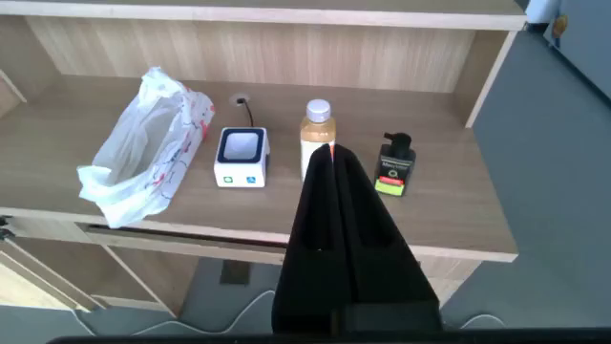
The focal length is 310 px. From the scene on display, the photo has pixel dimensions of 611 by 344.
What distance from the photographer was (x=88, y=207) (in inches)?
20.65

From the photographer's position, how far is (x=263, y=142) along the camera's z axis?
567mm

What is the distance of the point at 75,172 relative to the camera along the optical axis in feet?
1.881
